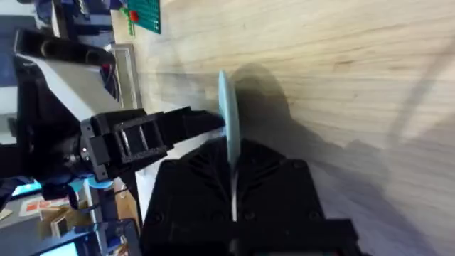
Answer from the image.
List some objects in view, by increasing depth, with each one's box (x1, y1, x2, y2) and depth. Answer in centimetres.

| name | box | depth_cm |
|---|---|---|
| red ball | [129, 11, 139, 22] | 44.8 |
| green plastic toy | [119, 7, 134, 36] | 49.9 |

